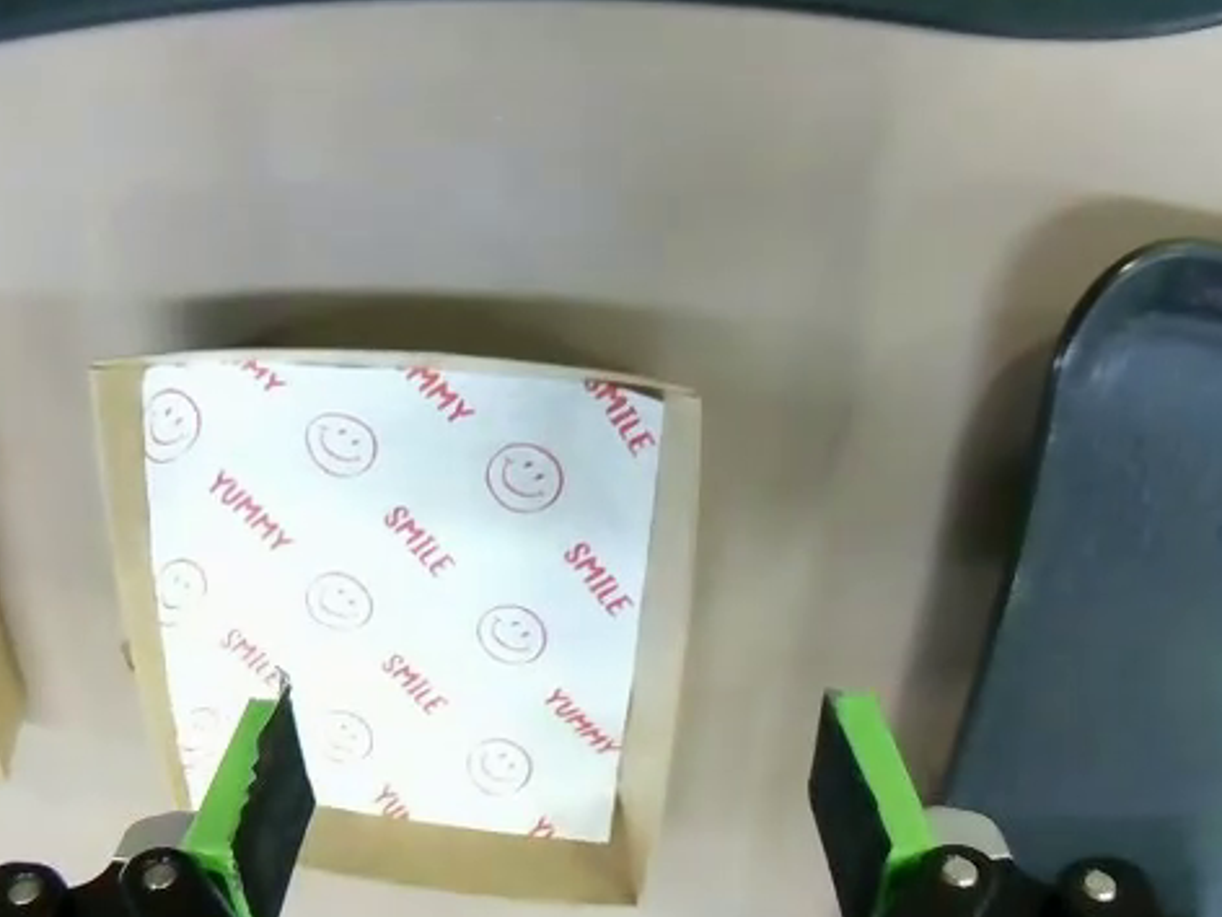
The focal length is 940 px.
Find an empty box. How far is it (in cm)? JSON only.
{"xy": [658, 594], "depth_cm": 22.3}
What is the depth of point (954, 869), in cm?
9.4
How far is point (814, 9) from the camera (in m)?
0.175
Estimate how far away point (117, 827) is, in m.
0.290
